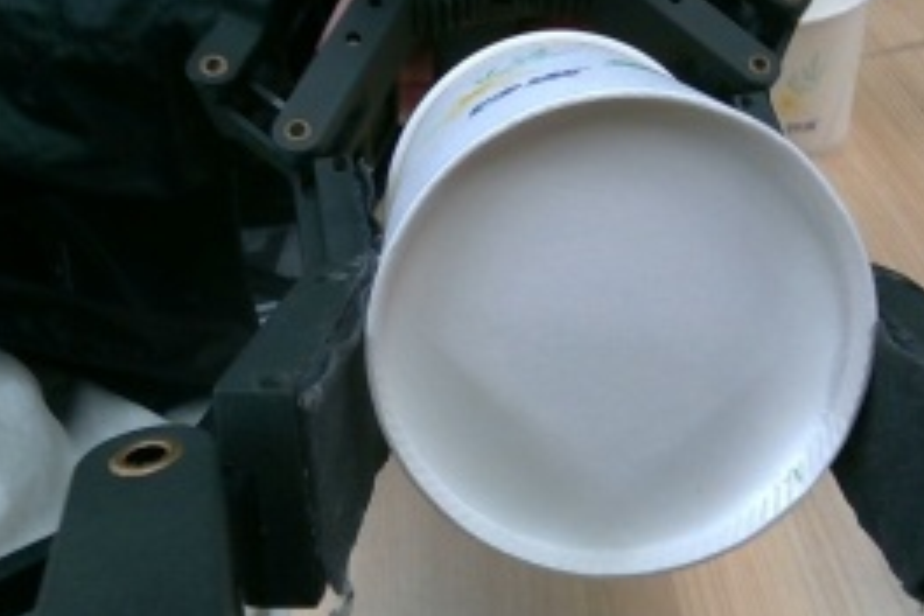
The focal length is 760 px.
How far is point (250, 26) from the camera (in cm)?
15.0
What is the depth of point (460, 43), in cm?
17.6
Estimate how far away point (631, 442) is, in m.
0.084
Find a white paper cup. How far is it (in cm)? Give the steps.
Position in the image: (621, 320)
Opposite edges: (477, 536), (725, 110)
Span in the image = √((725 - 477)² + (536 - 110)²) = 493 px
Actual span ≈ 5.2 cm
Distance from the camera = focal length · actual span / span in the image = 760 · 5.2 / 493 = 8.0 cm
